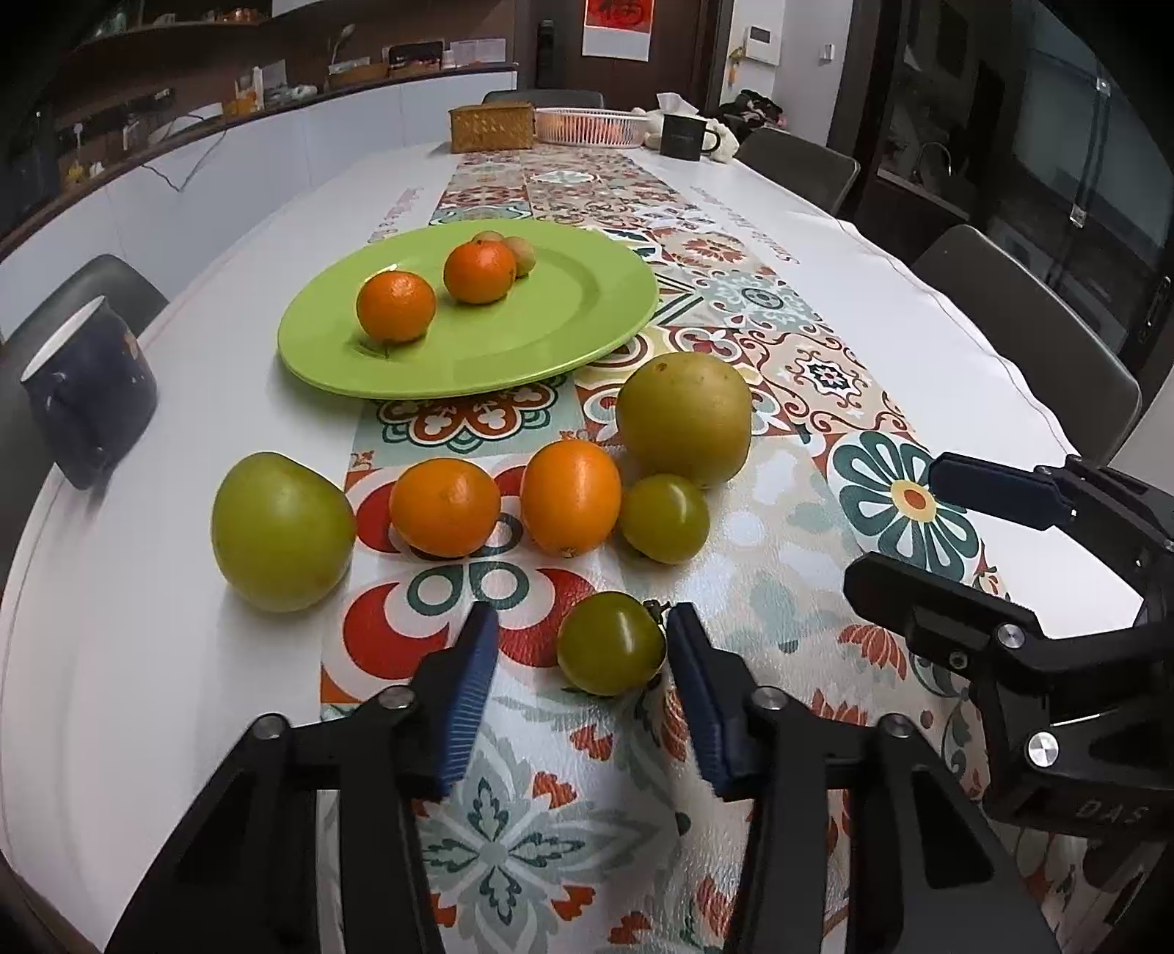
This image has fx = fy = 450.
| grip width for the small dark green fruit | 0.028 m. |
| the small dark green fruit depth value | 0.107 m. |
| the patterned table runner or the green plate farther away | The green plate. |
